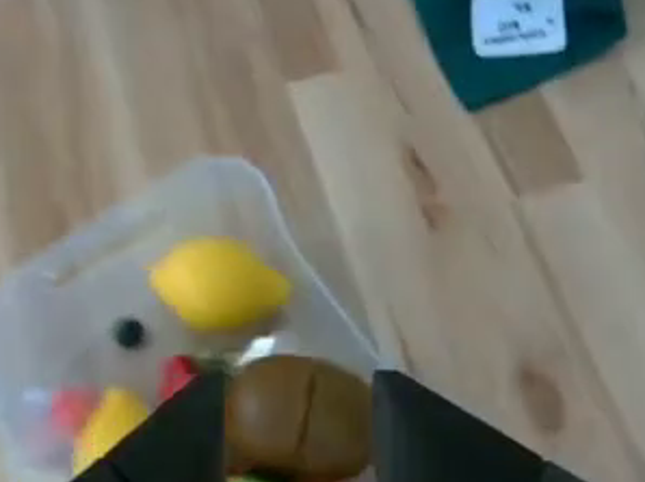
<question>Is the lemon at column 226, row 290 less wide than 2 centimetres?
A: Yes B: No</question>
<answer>B</answer>
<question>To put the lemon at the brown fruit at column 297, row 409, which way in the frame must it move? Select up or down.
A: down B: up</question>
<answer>A</answer>
